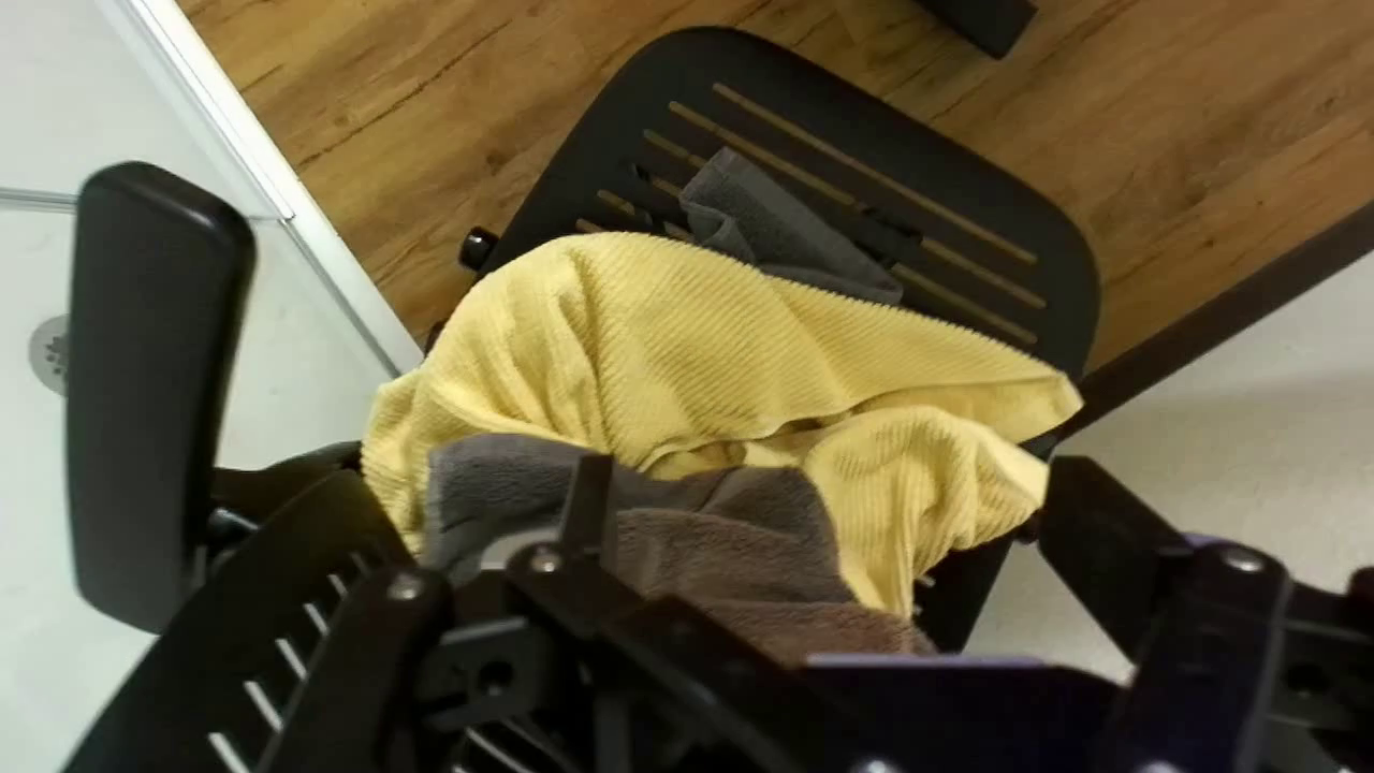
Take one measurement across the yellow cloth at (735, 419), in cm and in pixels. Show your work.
Physical size ≈ 45.5 cm
Endpoints: (402, 375), (1034, 459)
Apparent size = √((1034 - 402)² + (459 - 375)²) = 638 px
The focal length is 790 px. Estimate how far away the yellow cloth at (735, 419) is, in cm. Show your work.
Depth = focal length · physical size / apparent size = 790 · 45.5 / 638 = 56.3 cm
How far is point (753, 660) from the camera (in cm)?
8.8
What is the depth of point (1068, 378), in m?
0.591
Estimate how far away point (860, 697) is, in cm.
8.7
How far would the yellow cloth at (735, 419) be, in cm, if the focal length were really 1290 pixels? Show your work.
Depth = focal length · physical size / apparent size = 1290 · 45.5 / 638 = 92.0 cm
